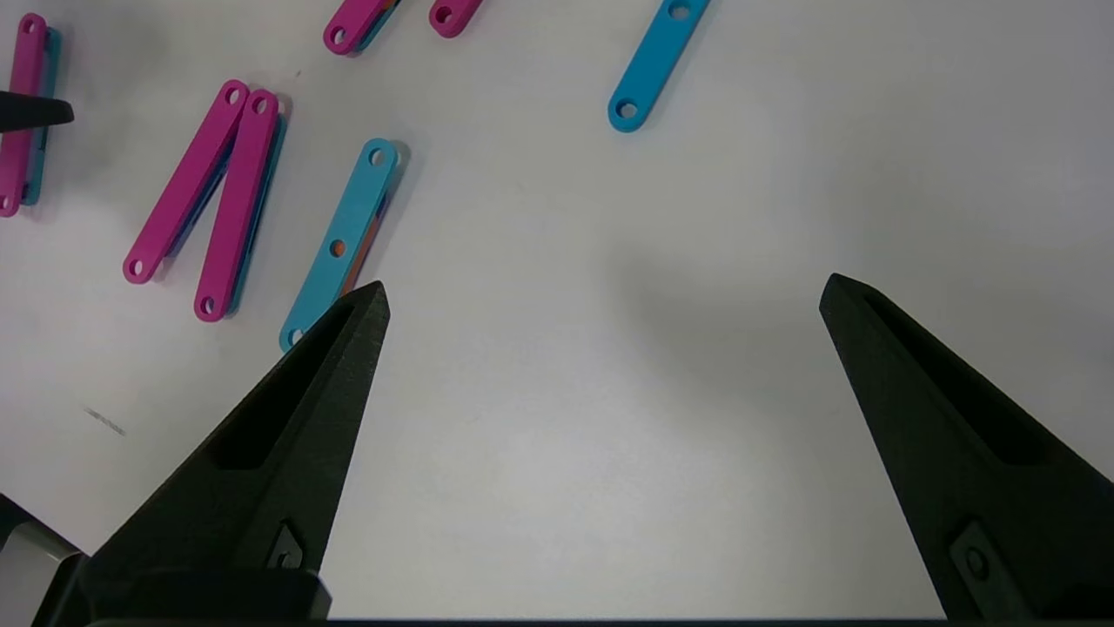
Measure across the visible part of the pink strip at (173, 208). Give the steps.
Actual size ≈ 13.0 cm
Opposite edges: (132, 282), (244, 84)
Apparent size = √((244 - 132)² + (282 - 84)²) = 227 px
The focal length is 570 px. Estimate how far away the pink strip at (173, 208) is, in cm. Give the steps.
Depth = focal length · actual size / apparent size = 570 · 13.0 / 227 = 32.6 cm
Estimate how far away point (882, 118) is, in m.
0.237
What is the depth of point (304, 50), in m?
0.315
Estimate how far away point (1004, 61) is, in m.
0.227
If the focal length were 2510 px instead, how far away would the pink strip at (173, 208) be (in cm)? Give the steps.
Depth = focal length · actual size / apparent size = 2510 · 13.0 / 227 = 143.7 cm
